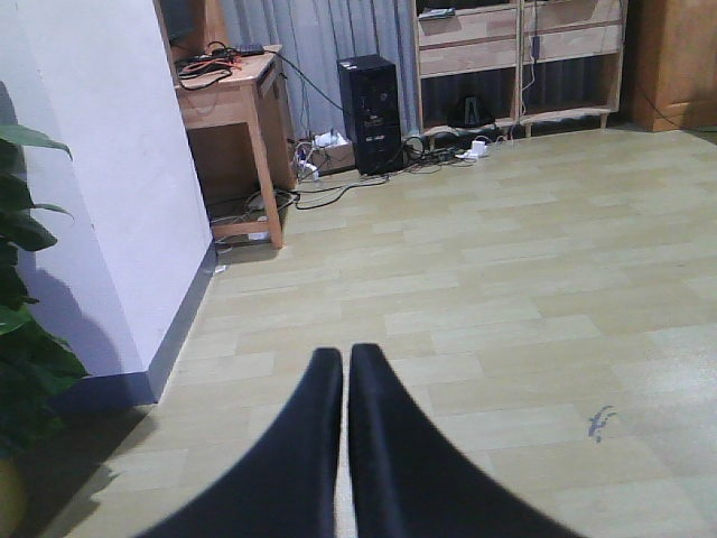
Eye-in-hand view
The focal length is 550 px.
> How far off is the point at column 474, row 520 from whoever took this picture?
Roughly 6.0 centimeters
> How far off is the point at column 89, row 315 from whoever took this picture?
Roughly 143.5 centimeters
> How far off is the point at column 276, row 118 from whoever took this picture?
Roughly 291.6 centimeters
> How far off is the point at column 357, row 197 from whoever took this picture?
Roughly 284.3 centimeters
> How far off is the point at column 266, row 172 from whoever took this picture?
Roughly 225.5 centimeters
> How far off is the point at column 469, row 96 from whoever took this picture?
Roughly 333.5 centimeters
